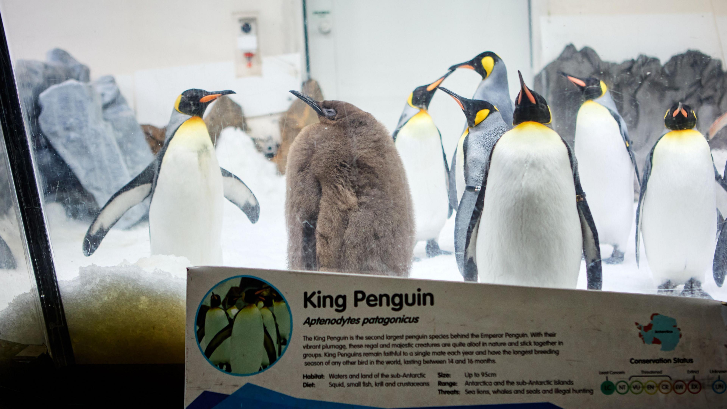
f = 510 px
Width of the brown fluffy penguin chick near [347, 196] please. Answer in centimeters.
47.0 cm
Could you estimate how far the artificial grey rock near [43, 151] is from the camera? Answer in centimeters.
216.0 cm
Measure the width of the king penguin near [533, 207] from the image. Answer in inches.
16.6 in
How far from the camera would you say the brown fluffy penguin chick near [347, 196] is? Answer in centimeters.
189.2 cm
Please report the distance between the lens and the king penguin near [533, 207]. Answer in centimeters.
189.1 cm
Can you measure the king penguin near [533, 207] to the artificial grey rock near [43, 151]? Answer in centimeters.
201.7 cm
